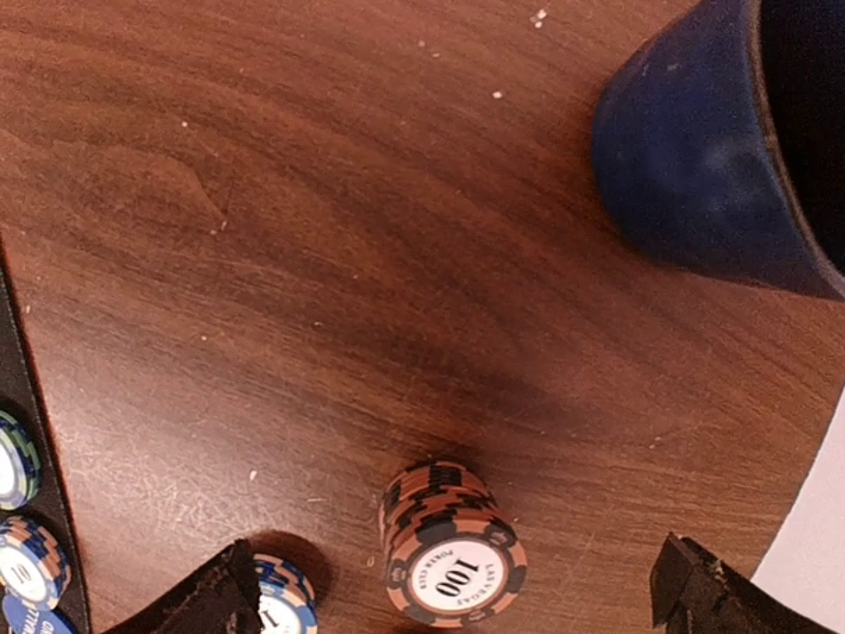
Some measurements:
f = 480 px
Question: Would the gripper still be short of the dark blue mug at <743, 131> after advancing 3.9cm in the direction it points?
Answer: no

Question: lateral offset of the dark blue mug at <743, 131> from the gripper fingers? Answer in a sentence.
Answer: The TCP must translate sideways to align with the dark blue mug at <743, 131>, by 5.2cm right.

Question: End effector frame, image vertical: up or down toward the dark blue mug at <743, 131>? Answer in a sentence.
Answer: In image space, the end effector points at the dark blue mug at <743, 131> after moving up.

